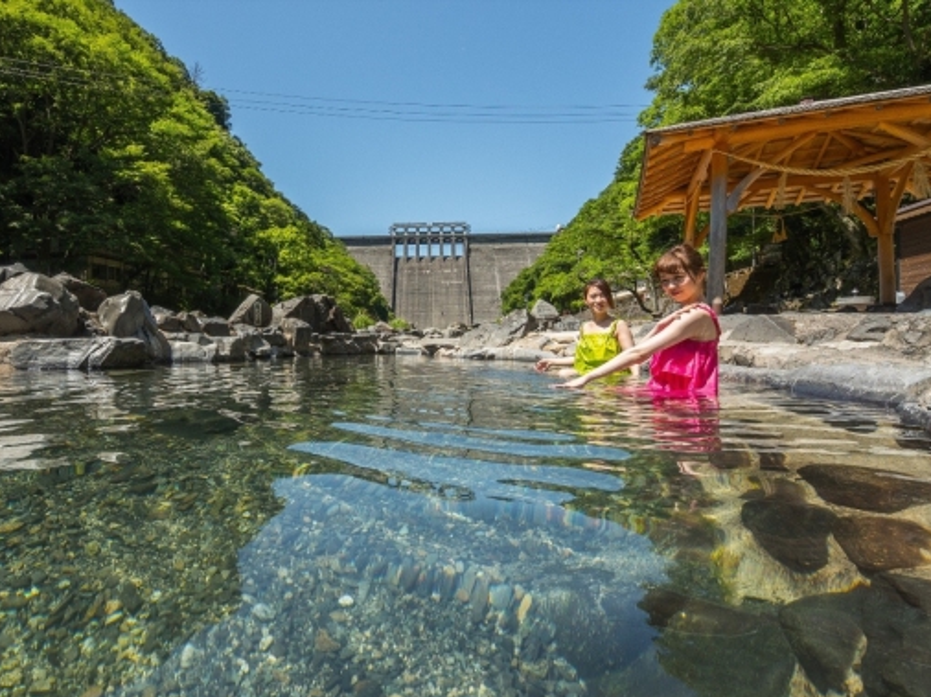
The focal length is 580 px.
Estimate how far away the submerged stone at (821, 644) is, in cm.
109.3
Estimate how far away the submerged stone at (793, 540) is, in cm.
161.1
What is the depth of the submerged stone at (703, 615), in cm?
121.3
